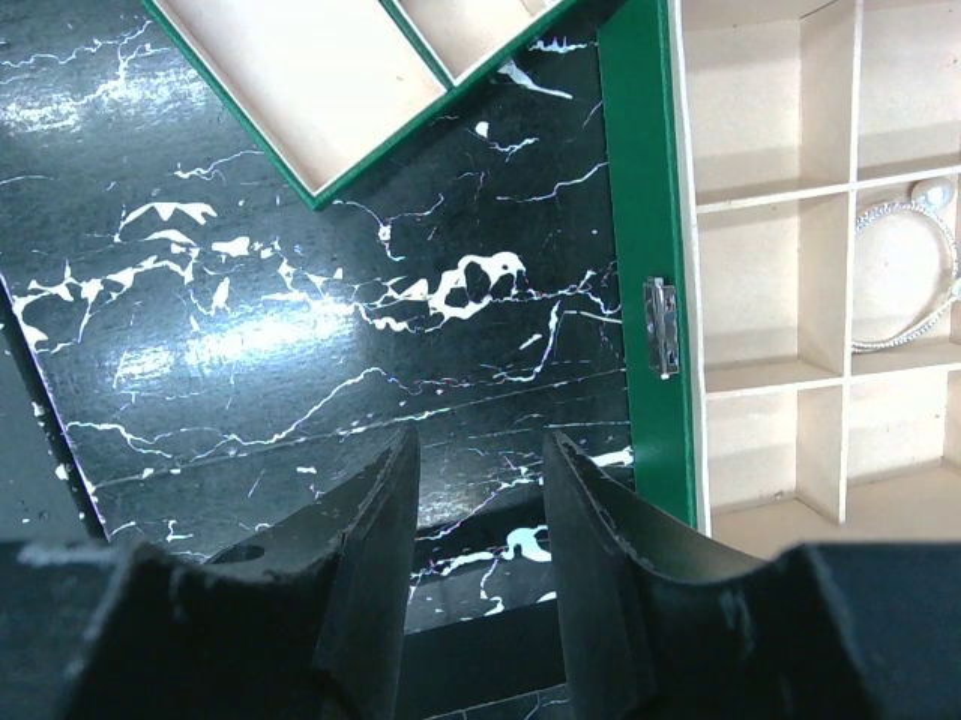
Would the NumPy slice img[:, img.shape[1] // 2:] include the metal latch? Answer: yes
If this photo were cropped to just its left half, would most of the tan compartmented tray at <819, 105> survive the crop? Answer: no
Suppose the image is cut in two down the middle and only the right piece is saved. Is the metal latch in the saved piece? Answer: yes
